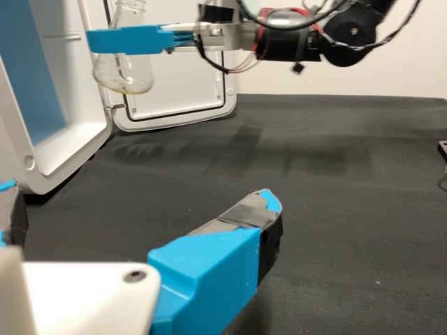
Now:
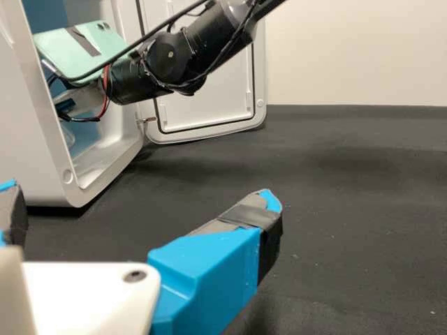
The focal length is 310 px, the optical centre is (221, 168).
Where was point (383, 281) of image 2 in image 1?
[339, 257]
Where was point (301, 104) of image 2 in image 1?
[271, 93]
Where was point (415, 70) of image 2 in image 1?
[377, 62]
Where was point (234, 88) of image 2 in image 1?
[204, 75]
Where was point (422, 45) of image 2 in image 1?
[384, 38]
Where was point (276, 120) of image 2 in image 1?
[246, 108]
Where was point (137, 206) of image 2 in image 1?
[104, 193]
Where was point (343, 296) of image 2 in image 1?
[303, 271]
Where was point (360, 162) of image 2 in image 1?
[324, 149]
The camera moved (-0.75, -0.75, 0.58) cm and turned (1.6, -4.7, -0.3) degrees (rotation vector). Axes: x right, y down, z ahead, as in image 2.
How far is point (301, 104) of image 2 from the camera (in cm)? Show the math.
Match in image 1: (271, 93)
Lens distortion: small
Corrected for the turn = (271, 93) rotated by (-1.6, 4.7, 0.3) degrees = (297, 101)
Disparity in x = 297 - 301 = -4 px, too small to triangulate
Depth by eye ≈ 86.0 cm
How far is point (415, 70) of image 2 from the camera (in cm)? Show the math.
Match in image 1: (377, 62)
Lens distortion: too large to triangulate
Depth by eye ≈ 74.1 cm
